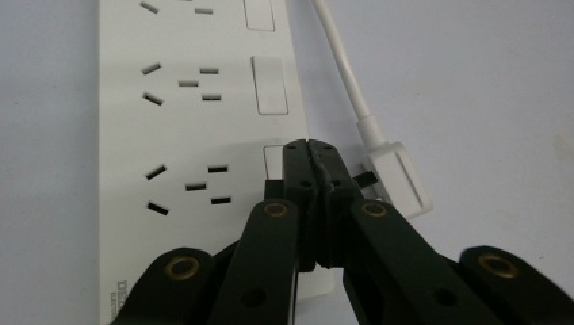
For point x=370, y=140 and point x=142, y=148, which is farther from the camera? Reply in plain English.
Point x=370, y=140 is further.

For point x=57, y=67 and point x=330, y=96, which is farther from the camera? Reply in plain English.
Point x=330, y=96 is further.

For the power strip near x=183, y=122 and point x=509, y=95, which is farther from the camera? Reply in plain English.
Point x=509, y=95 is further.

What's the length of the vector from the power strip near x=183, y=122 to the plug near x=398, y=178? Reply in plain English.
Straight line: 0.096 m.

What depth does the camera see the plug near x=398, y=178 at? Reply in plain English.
About 0.132 m from the camera.

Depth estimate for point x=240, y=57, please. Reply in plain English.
Maybe 0.134 m.

